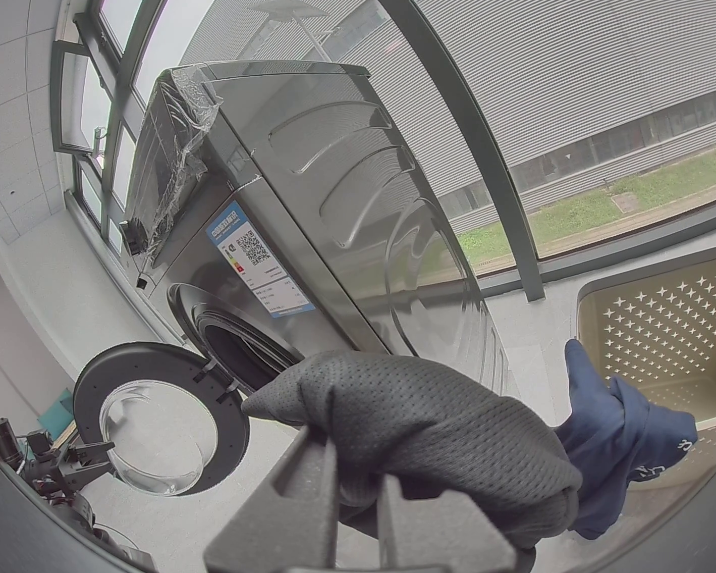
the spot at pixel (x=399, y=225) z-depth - 13.3 in
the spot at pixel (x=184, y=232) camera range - 9.2 in
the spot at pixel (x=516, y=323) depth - 31.4 in
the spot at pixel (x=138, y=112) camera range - 42.3 in
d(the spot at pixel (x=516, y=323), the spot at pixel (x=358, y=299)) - 30.5 in
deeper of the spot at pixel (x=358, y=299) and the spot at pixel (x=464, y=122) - The spot at pixel (x=464, y=122)
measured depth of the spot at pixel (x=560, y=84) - 19.6 in
